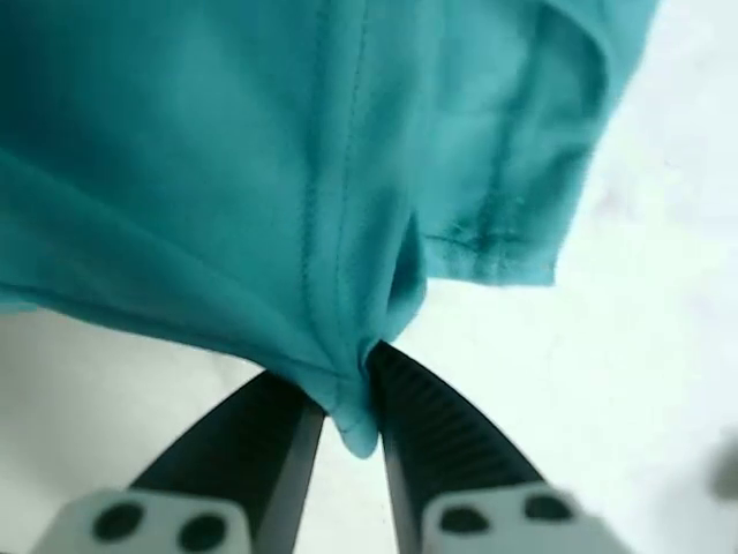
Looking at this photo, is pixel 460,331 or pixel 473,137 farther from where the picture was taken? Pixel 460,331, it's more distant.
Looking at this photo, is pixel 63,532 or pixel 247,419 farther from where the picture was taken? Pixel 247,419, it's more distant.
Looking at this photo, is pixel 480,118 or pixel 614,319 farther from where the picture was taken? Pixel 614,319, it's more distant.
i need the depth for pixel 439,113
A rough figure will do. Looks like 12 cm.
What distance is there between pixel 460,331 and pixel 247,419? A rough figure will do. Approximately 7 cm.
I'm wondering how far pixel 63,532 is from pixel 473,137. A rough figure will do. Close to 10 cm.
